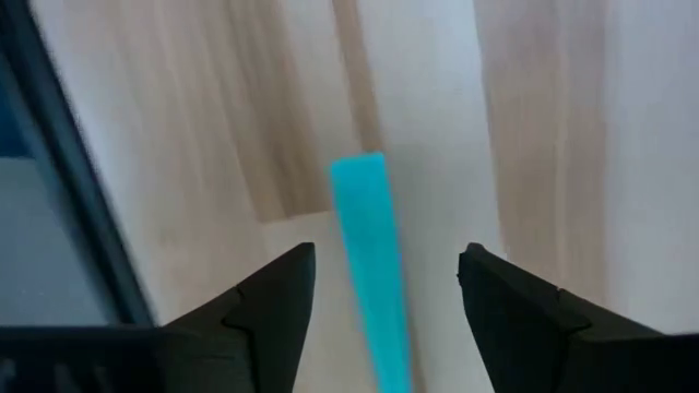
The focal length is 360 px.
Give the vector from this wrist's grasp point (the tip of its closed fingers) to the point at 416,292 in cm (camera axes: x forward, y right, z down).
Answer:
(3.0, 1.4, 1.8)

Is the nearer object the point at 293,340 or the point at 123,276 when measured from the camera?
the point at 293,340

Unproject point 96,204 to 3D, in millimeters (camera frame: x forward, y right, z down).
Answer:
(134, -99, 2)

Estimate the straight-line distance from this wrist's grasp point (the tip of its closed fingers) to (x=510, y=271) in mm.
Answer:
37

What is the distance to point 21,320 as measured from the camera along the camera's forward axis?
0.152 meters

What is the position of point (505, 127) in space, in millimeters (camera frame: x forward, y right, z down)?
(120, 52, -25)

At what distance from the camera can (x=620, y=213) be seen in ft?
0.414

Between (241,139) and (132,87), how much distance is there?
0.042 metres

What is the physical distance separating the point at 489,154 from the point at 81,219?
157 mm

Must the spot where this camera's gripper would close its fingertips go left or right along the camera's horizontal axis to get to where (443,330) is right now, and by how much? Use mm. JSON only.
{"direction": "right", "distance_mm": 26}

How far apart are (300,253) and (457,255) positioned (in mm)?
66

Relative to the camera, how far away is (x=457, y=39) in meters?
0.113

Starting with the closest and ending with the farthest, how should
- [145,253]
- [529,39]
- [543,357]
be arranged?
[543,357], [529,39], [145,253]

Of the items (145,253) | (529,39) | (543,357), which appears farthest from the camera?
(145,253)

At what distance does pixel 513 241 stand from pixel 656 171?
0.053 meters

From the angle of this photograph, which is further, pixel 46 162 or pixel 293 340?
pixel 46 162

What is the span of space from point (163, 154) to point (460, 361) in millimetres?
143

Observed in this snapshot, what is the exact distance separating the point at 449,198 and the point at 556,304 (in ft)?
0.212

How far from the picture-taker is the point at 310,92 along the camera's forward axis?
12.0 centimetres

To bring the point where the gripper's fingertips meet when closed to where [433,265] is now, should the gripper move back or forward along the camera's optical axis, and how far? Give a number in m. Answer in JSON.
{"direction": "forward", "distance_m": 0.026}

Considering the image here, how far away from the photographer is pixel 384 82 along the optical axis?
0.118m

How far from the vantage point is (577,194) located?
125 millimetres

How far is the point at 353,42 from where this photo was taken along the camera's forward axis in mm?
115

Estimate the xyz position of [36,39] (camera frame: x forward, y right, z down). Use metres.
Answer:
(0.119, -0.108, -0.055)

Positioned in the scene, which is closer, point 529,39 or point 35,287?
point 529,39

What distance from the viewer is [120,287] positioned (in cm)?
14.4

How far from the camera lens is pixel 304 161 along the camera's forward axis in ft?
0.416
